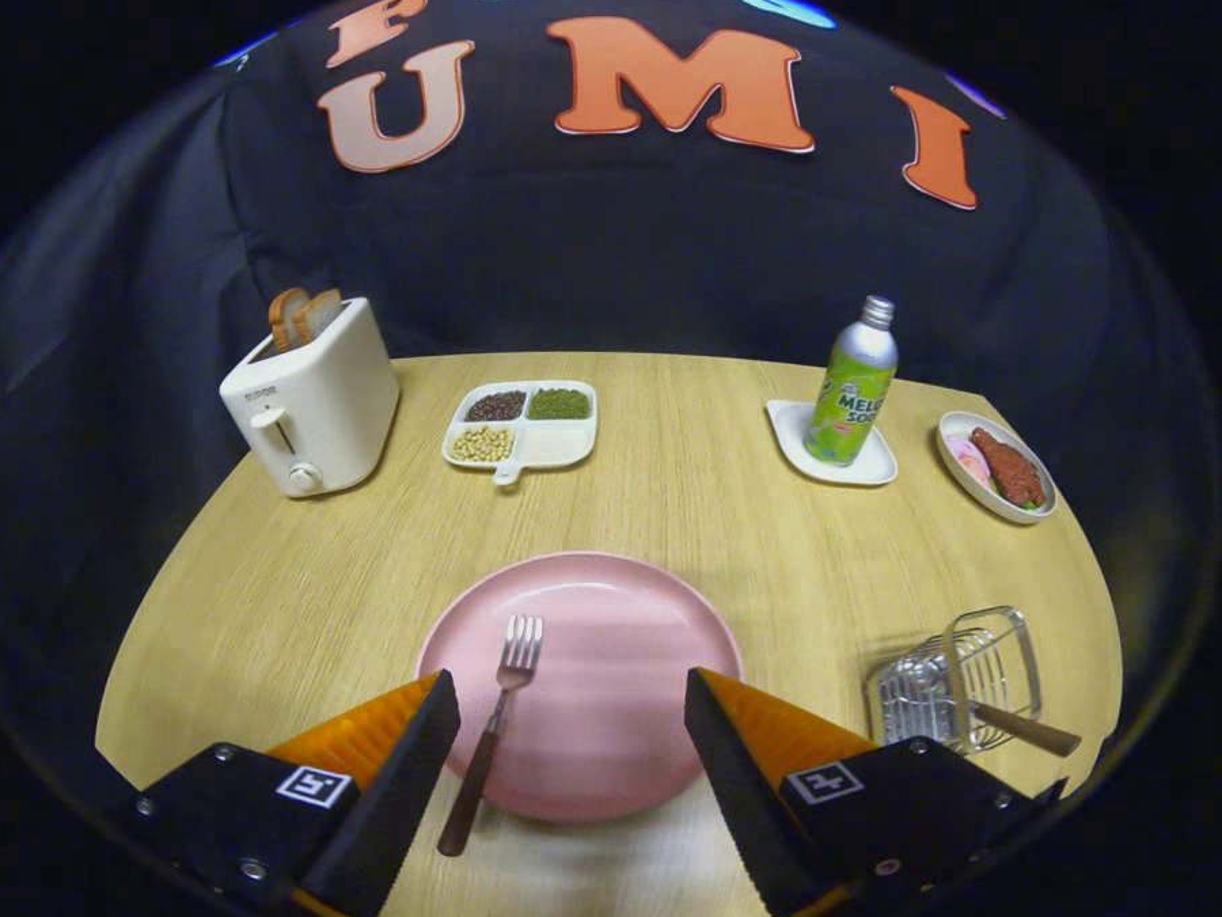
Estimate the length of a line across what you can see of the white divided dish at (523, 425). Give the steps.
Physical span ≈ 15.9 cm
Opposite edges: (444, 437), (596, 429)
Span in the image = √((596 - 444)² + (437 - 429)²) = 152 px
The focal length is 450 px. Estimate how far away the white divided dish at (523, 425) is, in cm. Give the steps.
Distance from the camera = focal length · physical span / span in the image = 450 · 15.9 / 152 = 47.1 cm
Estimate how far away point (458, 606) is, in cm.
28.4
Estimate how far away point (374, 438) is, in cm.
42.7
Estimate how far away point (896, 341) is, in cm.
56.0
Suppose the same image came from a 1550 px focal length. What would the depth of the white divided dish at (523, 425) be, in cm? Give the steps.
Distance from the camera = focal length · physical span / span in the image = 1550 · 15.9 / 152 = 162.1 cm
